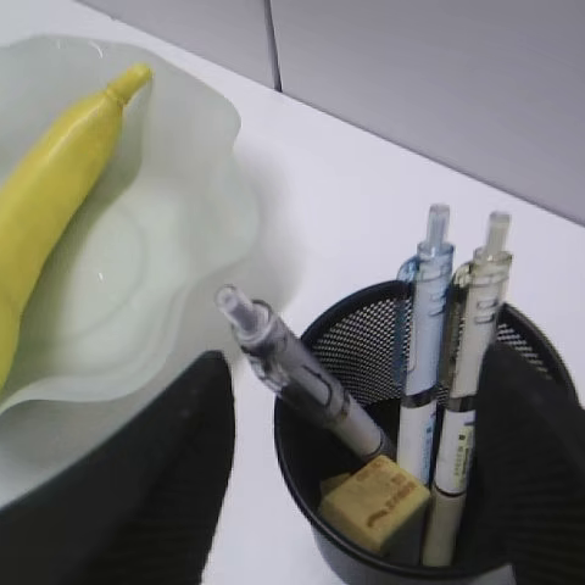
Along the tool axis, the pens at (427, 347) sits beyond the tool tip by 3.3 cm.
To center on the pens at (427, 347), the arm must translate right.
